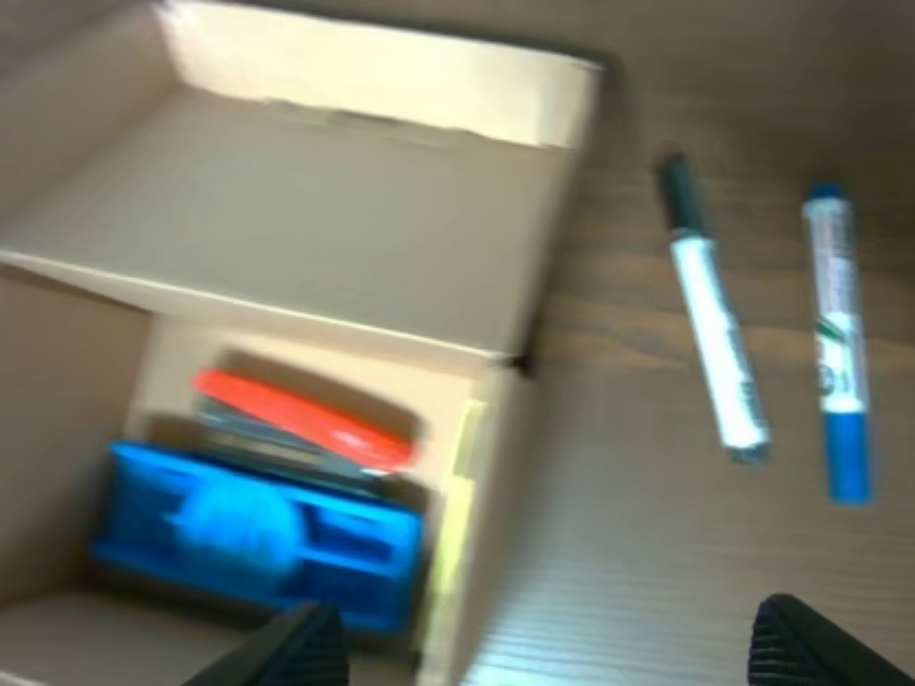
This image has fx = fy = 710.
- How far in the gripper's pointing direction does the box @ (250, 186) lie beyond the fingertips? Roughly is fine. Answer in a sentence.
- The approach depth from the fingertips to the box is about 21 centimeters.
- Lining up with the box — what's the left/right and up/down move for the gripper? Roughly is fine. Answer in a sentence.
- In the plane perpendicular to the gripper's axis, the tool must move to align with the box by 12 centimeters left and 3 centimeters up.
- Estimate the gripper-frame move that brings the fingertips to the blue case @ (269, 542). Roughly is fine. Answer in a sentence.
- Using the gripper's own axes, the move from the fingertips to the blue case @ (269, 542) is 12 centimeters left, 11 centimeters down and 17 centimeters forward.
